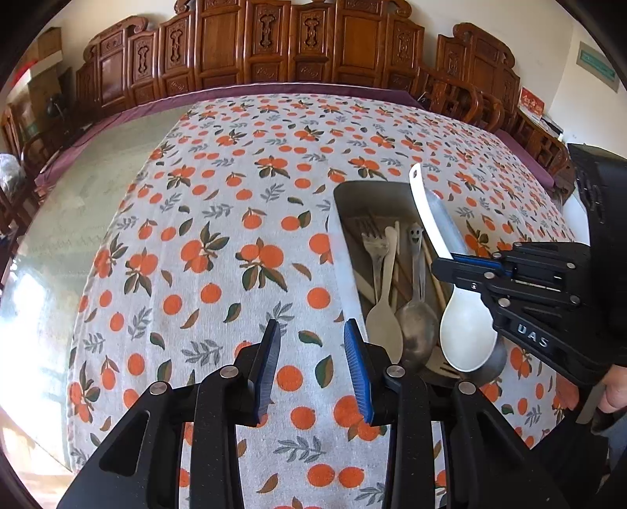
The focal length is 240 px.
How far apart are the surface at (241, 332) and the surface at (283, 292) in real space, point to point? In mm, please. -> It's about 53 millimeters.
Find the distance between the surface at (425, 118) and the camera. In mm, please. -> It's about 516 millimeters away.
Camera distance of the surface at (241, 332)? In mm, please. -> It's 195 millimeters away.
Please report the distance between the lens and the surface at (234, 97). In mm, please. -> Depth: 505 millimeters.
